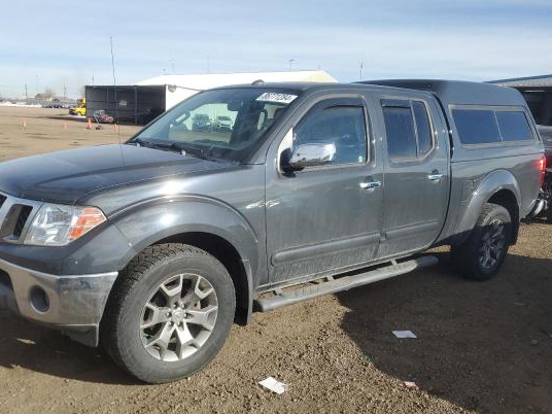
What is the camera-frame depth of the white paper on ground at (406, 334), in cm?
441.0
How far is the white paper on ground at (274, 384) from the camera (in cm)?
348.4
